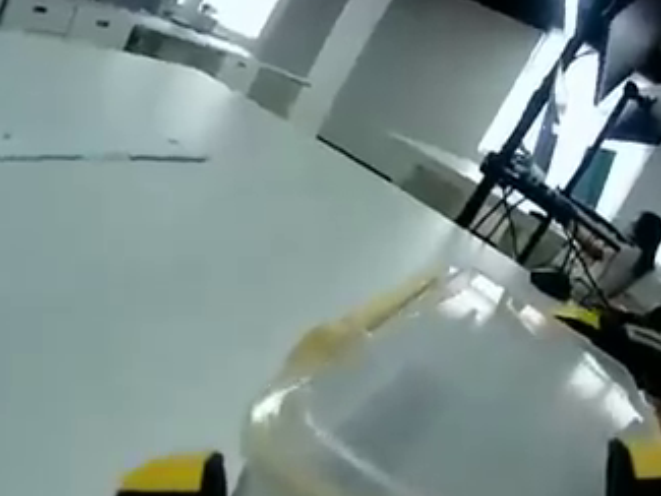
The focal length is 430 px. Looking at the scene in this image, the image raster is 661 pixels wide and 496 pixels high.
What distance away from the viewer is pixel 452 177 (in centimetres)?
213.5

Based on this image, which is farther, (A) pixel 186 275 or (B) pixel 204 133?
(B) pixel 204 133

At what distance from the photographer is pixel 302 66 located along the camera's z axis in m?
4.05

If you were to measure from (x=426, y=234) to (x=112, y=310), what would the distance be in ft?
1.57

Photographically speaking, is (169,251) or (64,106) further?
(64,106)

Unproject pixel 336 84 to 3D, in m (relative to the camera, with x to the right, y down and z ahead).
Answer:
(0.020, -1.788, 4.487)

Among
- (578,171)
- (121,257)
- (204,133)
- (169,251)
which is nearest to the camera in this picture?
(121,257)

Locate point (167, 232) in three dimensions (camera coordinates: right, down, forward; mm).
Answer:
(-117, -11, 292)

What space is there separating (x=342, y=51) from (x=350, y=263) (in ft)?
14.30

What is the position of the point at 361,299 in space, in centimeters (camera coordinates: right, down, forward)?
(2.4, 4.1, 33.6)

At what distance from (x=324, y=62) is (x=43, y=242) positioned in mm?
4308

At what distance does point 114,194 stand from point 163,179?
68 millimetres

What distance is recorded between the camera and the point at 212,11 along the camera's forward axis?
17.516 feet

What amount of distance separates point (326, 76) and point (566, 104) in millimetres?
3644

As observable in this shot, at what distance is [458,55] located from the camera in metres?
4.49

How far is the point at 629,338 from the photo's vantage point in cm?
21.4

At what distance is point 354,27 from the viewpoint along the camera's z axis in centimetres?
413.2

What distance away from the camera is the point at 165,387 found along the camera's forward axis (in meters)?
0.17

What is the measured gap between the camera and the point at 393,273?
16.32 inches

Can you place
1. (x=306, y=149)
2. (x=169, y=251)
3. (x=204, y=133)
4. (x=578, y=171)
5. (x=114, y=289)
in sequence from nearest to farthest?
(x=114, y=289) < (x=169, y=251) < (x=204, y=133) < (x=306, y=149) < (x=578, y=171)

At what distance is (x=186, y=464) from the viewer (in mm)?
93

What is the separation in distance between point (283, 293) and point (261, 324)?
45 mm

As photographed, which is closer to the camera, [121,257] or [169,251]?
[121,257]
